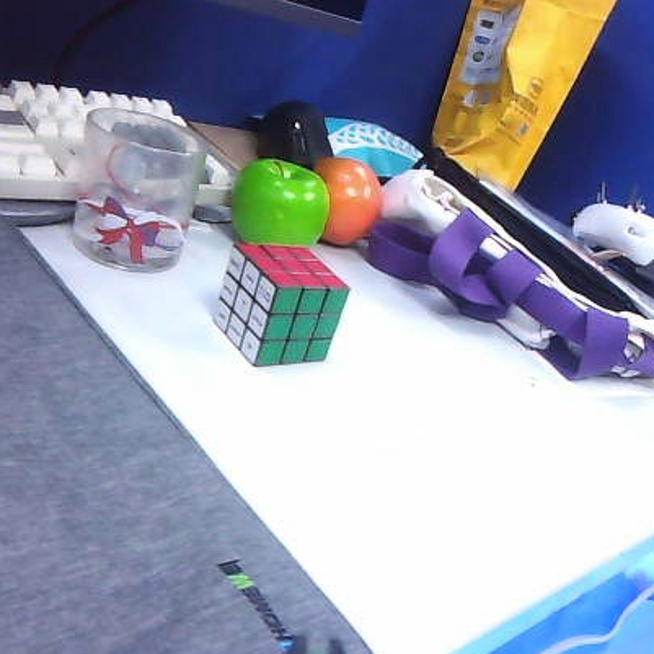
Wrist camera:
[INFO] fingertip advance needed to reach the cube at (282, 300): 0.34 m
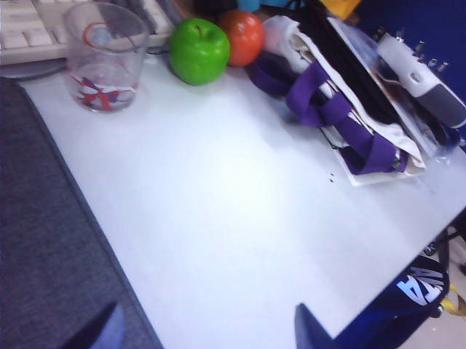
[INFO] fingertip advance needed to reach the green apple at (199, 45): 0.37 m
